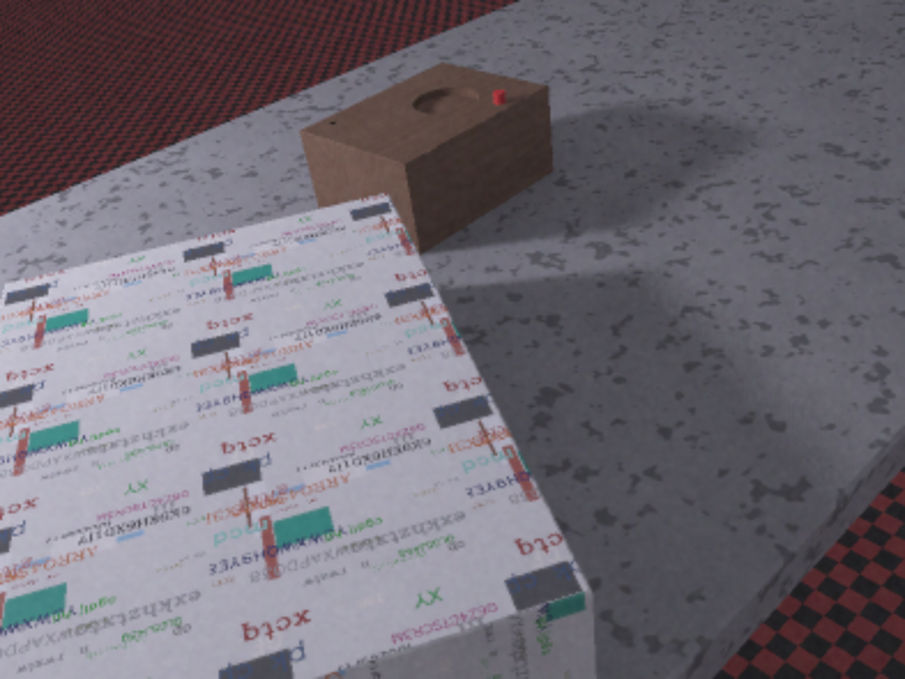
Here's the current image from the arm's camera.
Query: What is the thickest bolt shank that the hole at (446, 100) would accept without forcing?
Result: 4.0 cm
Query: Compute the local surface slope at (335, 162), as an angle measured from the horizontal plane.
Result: 90°
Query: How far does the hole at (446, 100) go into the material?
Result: 0.5 cm
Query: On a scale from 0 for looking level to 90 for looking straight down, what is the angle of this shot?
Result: 36°
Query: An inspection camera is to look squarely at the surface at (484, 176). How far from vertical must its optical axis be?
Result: 90°
